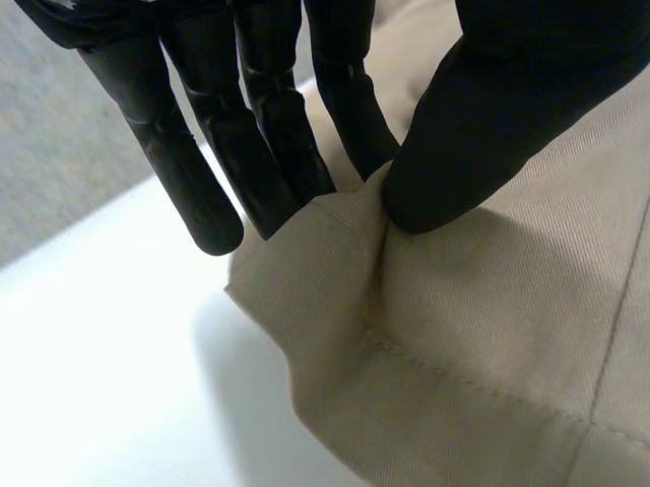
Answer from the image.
Q: Judge whether the spot at pixel x=40, y=82 lies more than 0.2 metres away from the camera.
1. No
2. Yes
A: 2
Q: Judge whether the spot at pixel x=112, y=213 lies more than 0.3 metres away from the camera.
1. No
2. Yes
A: 2
Q: Judge whether the spot at pixel x=88, y=93 lies more than 1 metre away from the camera.
1. Yes
2. No
A: 2
Q: Judge whether the spot at pixel x=43, y=193 lies more than 0.21 metres away from the camera.
1. No
2. Yes
A: 2
Q: Judge whether the spot at pixel x=18, y=121 lies more than 0.96 metres away from the camera.
1. Yes
2. No
A: 2
Q: Judge whether the spot at pixel x=147, y=204 lies more than 1 metre away from the camera.
1. Yes
2. No
A: 2
Q: Check whether the distance from the camera to the spot at pixel x=55, y=105 is below 0.31 metres.
1. Yes
2. No
A: 2
